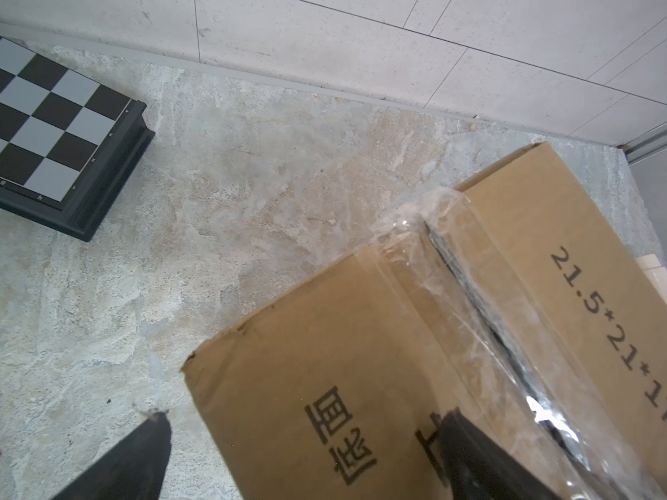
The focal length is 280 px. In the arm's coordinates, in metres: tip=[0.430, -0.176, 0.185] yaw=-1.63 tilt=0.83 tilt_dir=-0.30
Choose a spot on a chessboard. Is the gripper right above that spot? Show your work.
Chessboard: at (18, 122)
Going straight down, the gripper lands at: (302, 428)
Error right in the picture ≈ -0.202 m
Error up in the picture ≈ 0.196 m
Picture right, in the arm's axes = (cos(yaw), sin(yaw)) = (cos(-1.63), sin(-1.63)) = (-0.059, -0.998)
Picture up, in the arm's axes = (-sin(yaw), cos(yaw)) = (0.998, -0.059)
Move = error right × picture right + error up × picture up = -0.202 × (-0.059, -0.998) + 0.196 × (0.998, -0.059) = (0.208, 0.190) m
New position = tip + move = (0.430, -0.176) + (0.208, 0.190) = (0.638, 0.014) m
Length of the move = √(0.208² + 0.190²) = 0.282 m
Lined up (within 0.02 m)? 0.282 ≥ 0.02, so no
